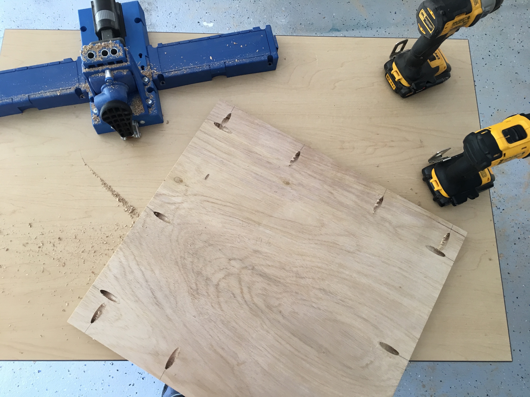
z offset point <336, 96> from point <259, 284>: 0.105 m
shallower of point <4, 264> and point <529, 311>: point <4, 264>
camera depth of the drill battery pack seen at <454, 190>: 0.598 m
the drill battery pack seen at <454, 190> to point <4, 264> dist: 0.691 m
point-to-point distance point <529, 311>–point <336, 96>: 0.627 m
